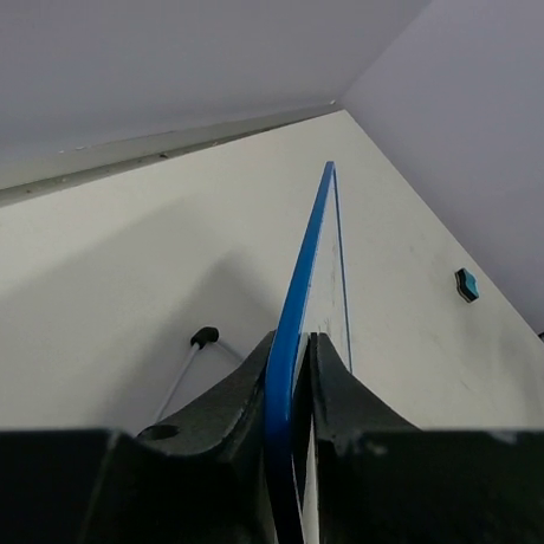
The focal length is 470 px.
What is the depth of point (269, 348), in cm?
12.5
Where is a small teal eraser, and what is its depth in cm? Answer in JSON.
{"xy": [467, 285], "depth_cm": 86.2}
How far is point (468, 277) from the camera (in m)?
0.889
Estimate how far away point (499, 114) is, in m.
0.954
